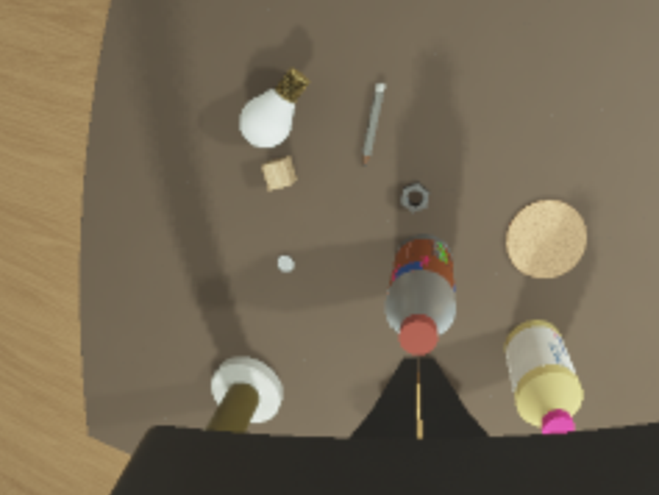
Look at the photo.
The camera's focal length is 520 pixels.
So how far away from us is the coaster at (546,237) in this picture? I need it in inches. 19.9in
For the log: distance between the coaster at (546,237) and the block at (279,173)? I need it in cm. 28.1cm
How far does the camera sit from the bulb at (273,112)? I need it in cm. 47.7cm
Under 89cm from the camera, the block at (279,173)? Yes
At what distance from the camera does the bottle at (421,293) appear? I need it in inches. 16.5in
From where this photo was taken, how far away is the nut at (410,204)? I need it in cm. 51.4cm
